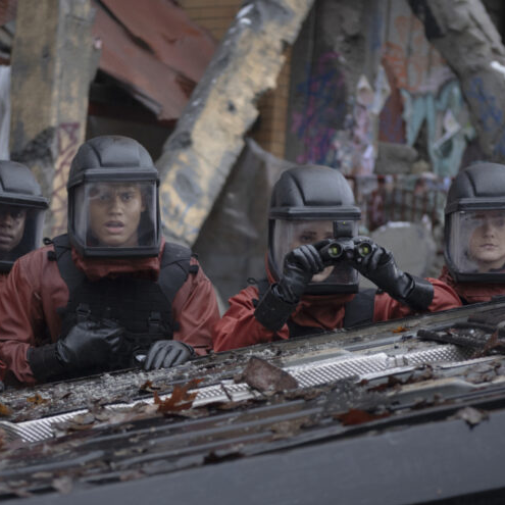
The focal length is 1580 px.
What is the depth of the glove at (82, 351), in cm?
388.0
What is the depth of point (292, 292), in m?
3.910
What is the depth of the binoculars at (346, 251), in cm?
396.0
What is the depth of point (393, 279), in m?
3.893
